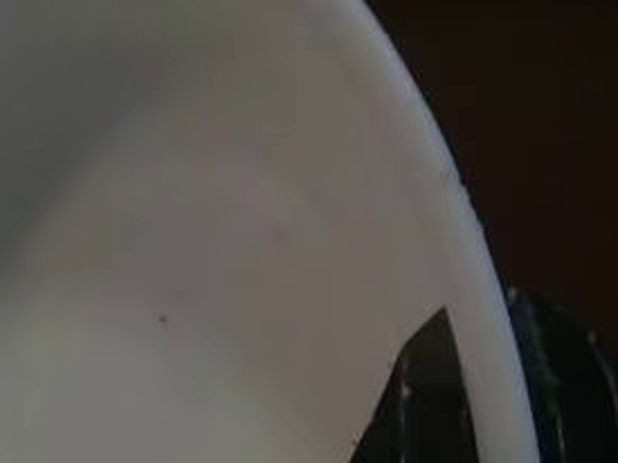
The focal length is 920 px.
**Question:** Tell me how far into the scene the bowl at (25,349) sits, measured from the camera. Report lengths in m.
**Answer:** The range from the camera to the bowl at (25,349) is 0.150 m.

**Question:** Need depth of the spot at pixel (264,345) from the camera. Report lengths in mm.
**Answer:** From the viewpoint of this photo, the spot at pixel (264,345) is 123 mm away.

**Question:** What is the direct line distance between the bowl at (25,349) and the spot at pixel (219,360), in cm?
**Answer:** Measured in 3D, the distance from the bowl at (25,349) to the spot at pixel (219,360) is 3.7 cm.

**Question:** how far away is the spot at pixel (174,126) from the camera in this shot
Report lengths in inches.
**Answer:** The spot at pixel (174,126) sits 4.9 in from the camera.

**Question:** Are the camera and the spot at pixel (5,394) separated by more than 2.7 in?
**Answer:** Yep

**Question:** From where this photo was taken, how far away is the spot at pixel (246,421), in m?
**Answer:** The depth of the spot at pixel (246,421) is 0.126 m.

